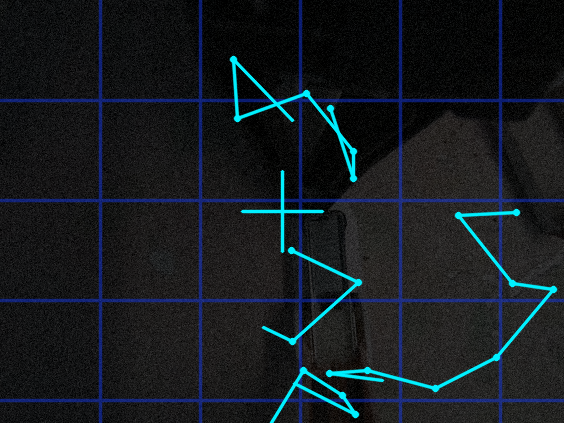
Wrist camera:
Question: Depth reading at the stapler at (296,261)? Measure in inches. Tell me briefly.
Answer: Maybe 5.8 inches.

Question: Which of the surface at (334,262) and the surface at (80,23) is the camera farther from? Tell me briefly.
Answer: Looks like the surface at (80,23).

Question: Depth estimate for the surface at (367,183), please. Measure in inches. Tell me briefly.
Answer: Maybe 6.0 inches.

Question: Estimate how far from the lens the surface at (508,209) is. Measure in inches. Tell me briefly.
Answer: Depth: 5.6 inches.

